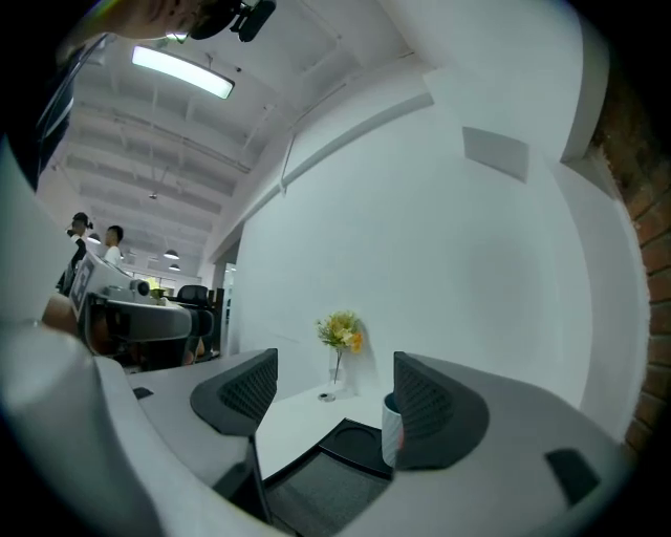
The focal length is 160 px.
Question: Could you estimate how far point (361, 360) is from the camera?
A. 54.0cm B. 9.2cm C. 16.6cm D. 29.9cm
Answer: A. 54.0cm

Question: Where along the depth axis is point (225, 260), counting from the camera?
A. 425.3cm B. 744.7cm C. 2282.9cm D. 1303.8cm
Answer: A. 425.3cm

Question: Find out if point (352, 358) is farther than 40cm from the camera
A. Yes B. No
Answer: A. Yes

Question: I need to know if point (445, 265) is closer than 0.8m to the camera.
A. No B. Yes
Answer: B. Yes

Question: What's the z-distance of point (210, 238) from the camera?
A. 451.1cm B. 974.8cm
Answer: A. 451.1cm

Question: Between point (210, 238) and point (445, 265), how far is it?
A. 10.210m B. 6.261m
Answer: B. 6.261m

